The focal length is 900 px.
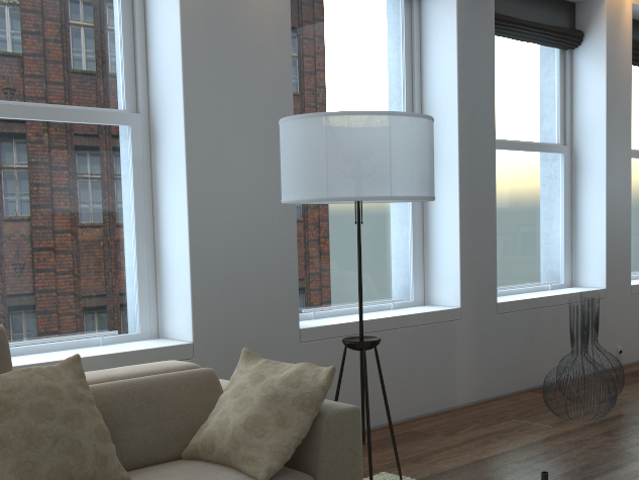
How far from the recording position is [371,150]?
374cm

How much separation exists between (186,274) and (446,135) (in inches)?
88.2

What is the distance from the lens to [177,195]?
182 inches

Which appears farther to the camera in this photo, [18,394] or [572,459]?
[572,459]

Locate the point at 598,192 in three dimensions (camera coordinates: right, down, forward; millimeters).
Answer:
(2263, -389, 7168)

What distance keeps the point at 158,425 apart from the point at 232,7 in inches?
91.5

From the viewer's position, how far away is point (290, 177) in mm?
3913

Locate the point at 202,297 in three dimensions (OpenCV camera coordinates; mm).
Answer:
(-593, 295, 4605)

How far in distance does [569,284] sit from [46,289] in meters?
4.49

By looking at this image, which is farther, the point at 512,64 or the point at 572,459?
the point at 512,64

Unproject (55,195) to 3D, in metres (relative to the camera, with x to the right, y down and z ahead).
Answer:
(-1.27, -0.21, 4.46)

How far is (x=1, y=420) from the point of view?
2920 millimetres

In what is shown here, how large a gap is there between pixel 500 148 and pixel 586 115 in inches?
40.0

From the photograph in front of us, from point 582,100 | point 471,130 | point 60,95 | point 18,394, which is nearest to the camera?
point 18,394

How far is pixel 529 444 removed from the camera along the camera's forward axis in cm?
491

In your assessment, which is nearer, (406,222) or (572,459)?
(572,459)

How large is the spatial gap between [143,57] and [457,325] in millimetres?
2628

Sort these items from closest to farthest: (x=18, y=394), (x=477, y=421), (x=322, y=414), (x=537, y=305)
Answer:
(x=18, y=394)
(x=322, y=414)
(x=477, y=421)
(x=537, y=305)

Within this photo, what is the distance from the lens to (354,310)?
575 cm

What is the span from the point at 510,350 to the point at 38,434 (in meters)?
4.05

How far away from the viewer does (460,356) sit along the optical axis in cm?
594

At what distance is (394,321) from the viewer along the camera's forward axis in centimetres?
552

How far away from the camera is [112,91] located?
4702 mm
